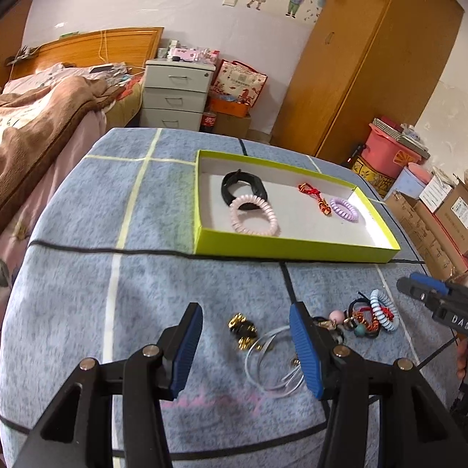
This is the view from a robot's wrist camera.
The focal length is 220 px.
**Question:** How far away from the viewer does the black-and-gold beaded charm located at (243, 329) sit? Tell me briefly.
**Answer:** Roughly 6.3 inches from the viewpoint.

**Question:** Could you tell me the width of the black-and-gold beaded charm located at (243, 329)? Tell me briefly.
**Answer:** Roughly 0.7 inches.

